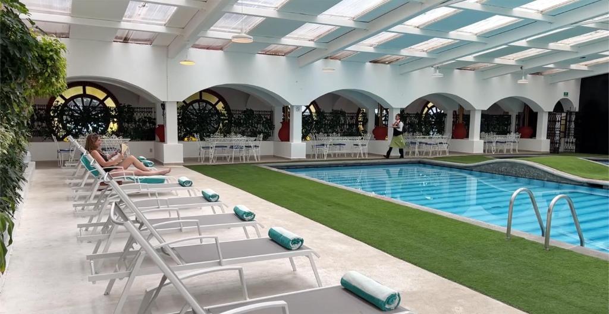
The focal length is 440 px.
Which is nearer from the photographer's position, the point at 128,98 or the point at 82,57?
the point at 82,57

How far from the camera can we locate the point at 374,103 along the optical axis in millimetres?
19016

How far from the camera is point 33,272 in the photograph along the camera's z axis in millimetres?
3881

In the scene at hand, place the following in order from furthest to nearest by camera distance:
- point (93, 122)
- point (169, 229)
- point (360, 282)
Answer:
point (93, 122) → point (169, 229) → point (360, 282)

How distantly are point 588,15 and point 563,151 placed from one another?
13.5m

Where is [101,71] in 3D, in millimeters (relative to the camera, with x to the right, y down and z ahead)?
(-5819, -2453, 12750)

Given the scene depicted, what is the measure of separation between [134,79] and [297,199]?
7.96m

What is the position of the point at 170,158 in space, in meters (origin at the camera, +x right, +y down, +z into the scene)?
(-4.20, 0.05, 13.97)

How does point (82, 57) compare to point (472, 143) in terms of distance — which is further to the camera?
point (472, 143)

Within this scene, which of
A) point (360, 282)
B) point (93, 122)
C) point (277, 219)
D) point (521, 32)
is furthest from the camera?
point (93, 122)

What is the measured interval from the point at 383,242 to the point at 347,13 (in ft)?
24.9

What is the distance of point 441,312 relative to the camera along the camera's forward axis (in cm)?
320

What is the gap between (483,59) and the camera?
16.3 meters

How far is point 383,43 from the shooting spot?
46.0ft

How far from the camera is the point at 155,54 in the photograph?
44.2 ft

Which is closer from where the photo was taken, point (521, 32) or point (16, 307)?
point (16, 307)

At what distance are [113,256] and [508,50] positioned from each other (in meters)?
15.0

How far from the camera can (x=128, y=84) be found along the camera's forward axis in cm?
1395

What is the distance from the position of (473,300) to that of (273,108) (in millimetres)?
14693

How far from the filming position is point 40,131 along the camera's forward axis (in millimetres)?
15000

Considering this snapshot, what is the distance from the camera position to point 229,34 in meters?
12.3

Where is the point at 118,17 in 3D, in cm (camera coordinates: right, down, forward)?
(-447, -335, 1067)

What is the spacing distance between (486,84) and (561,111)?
610 centimetres
